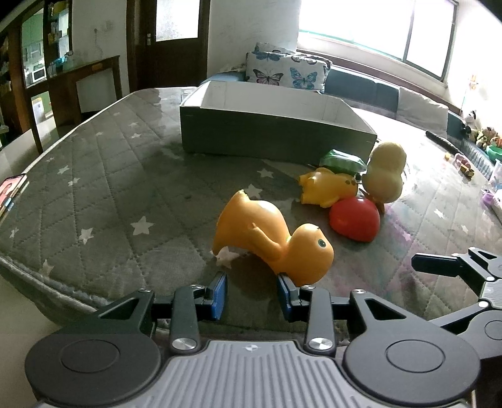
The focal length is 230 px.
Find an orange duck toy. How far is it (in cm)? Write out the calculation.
Location: (273, 238)
Endpoints: (217, 221), (327, 271)
Size in the image = √((327 − 217)² + (271 − 221)²) = 121 px
True size ≈ 8.7 cm
Depth = focal length × true size ÷ size in the image = 230 × 8.7 ÷ 121 = 16.5 cm
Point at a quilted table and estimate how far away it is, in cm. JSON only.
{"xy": [104, 201], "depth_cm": 23.7}
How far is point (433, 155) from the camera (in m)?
0.47
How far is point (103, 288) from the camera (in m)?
0.16
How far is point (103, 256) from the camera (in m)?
0.18
